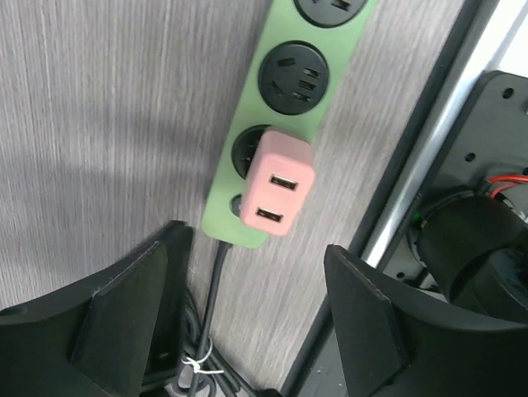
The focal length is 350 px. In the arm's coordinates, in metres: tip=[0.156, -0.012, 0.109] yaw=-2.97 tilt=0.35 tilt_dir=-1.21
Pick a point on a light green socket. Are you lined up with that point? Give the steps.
Light green socket: at (286, 26)
Going straight down, the gripper lands at: (248, 225)
Offset right in the picture ≈ 0.015 m
Offset up in the picture ≈ 0.084 m
Picture right, in the arm's axes = (cos(yaw), sin(yaw)) = (cos(-2.97), sin(-2.97)) = (-0.985, -0.171)
Picture up, in the arm's axes = (-sin(yaw), cos(yaw)) = (0.171, -0.985)
Move = offset right × picture right + offset up × picture up = 0.015 × (-0.985, -0.171) + 0.084 × (0.171, -0.985) = (0.000, -0.085) m
New position = tip + move = (0.156, -0.012) + (0.000, -0.085) = (0.156, -0.097) m
Length of the move = √(0.000² + (-0.085)²) = 0.085 m
Lined up (within 0.02 m)? 0.085 ≥ 0.02, so no
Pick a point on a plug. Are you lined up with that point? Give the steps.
Plug: at (281, 174)
Going straight down, the gripper lands at: (248, 225)
Offset right in the picture ≈ 0.015 m
Offset up in the picture ≈ 0.028 m
Picture right, in the arm's axes = (cos(yaw), sin(yaw)) = (cos(-2.97), sin(-2.97)) = (-0.985, -0.171)
Picture up, in the arm's axes = (-sin(yaw), cos(yaw)) = (0.171, -0.985)
Move = offset right × picture right + offset up × picture up = 0.015 × (-0.985, -0.171) + 0.028 × (0.171, -0.985) = (-0.010, -0.030) m
New position = tip + move = (0.156, -0.012) + (-0.010, -0.030) = (0.146, -0.042) m
Length of the move = √((-0.010)² + (-0.030)²) = 0.032 m
Lined up (within 0.02 m)? 0.032 ≥ 0.02, so no
